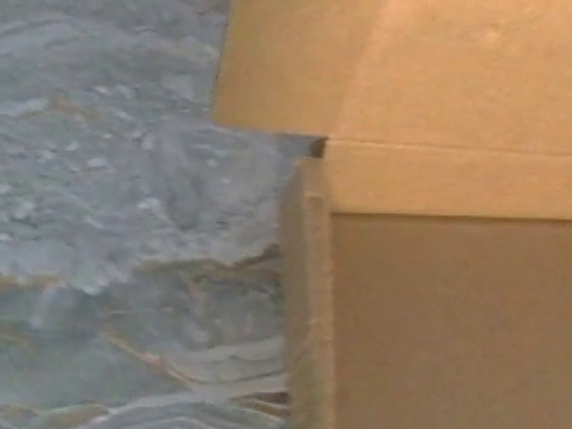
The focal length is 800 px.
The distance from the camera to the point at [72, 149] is 23.0 centimeters.
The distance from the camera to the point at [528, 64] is 17.7 centimeters.
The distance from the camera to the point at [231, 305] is 22.6 centimeters.
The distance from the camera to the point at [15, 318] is 21.1 centimeters.
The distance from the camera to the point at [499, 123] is 20.0 centimeters.
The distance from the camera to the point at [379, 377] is 22.7 centimeters.
